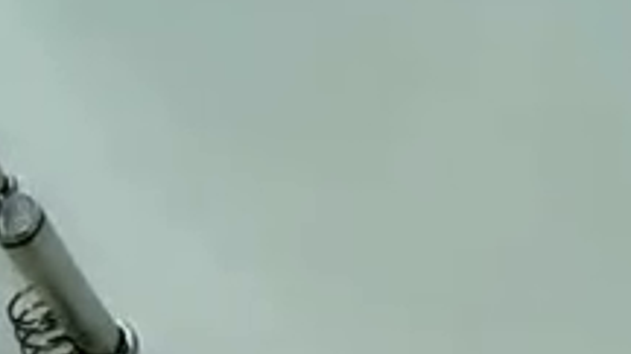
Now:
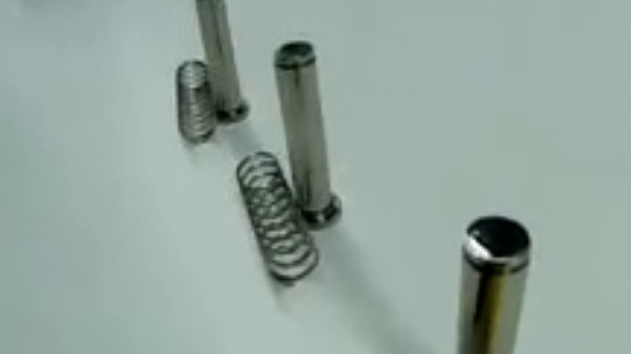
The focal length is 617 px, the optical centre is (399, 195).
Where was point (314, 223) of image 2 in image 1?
out of view
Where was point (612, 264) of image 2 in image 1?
out of view
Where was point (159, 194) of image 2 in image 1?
out of view
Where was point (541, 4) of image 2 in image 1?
out of view
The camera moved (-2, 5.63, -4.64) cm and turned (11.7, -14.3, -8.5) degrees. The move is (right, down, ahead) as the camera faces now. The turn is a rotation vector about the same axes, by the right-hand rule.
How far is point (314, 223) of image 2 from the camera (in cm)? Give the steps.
Same point in image 1: out of view, so can't triangulate
Depth by eye ≈ 19.4 cm
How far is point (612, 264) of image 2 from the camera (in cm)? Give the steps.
Same point in image 1: out of view, so can't triangulate
Depth by eye ≈ 17.6 cm
